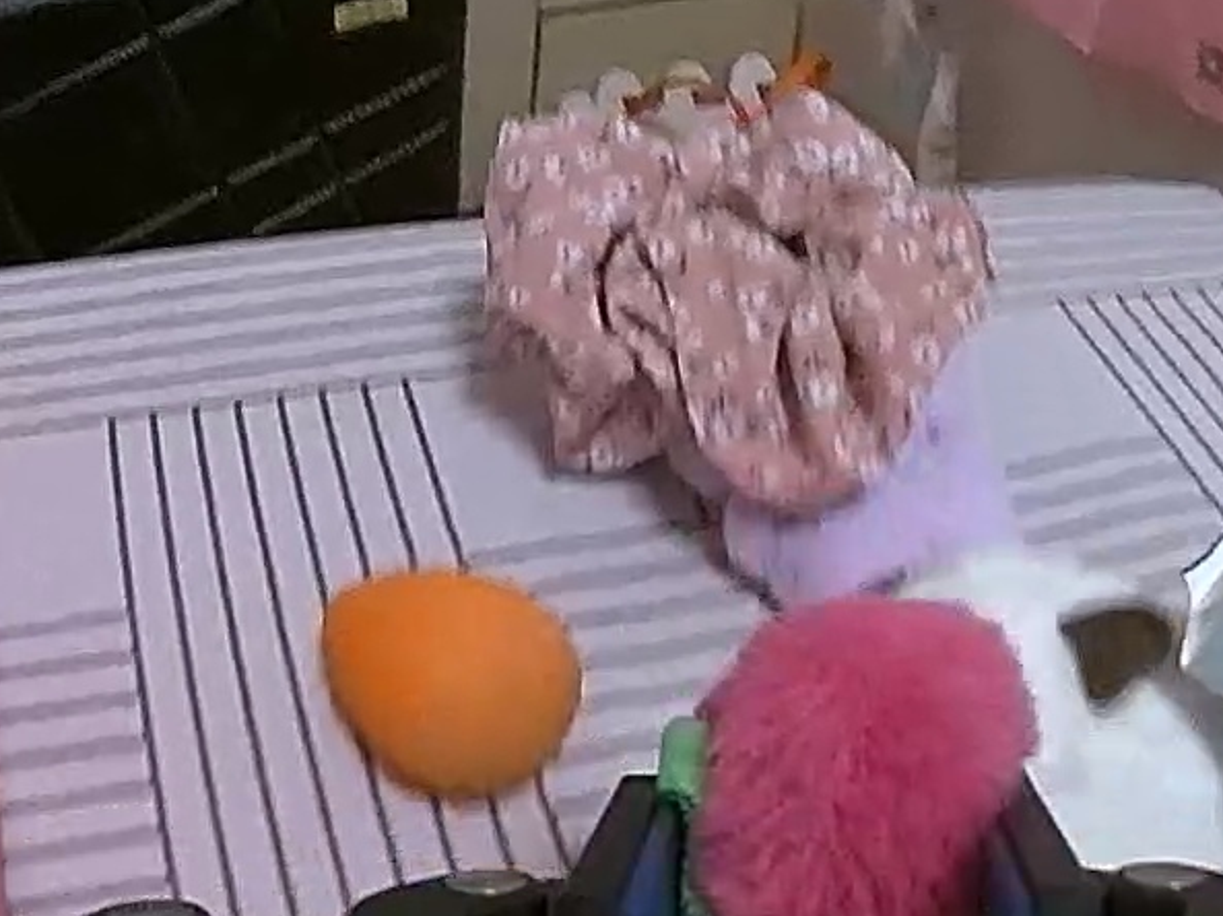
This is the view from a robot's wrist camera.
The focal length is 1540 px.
The nearer to the camera, of the striped bench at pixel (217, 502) and the pink fluffy pompom, is the pink fluffy pompom.
The nearer to the camera, of the lilac cloth and the white plush, is the white plush.
The nearer to the camera, of the orange sponge and the floral scrunchie, is the orange sponge.
The breadth of the orange sponge is about 0.047 m.
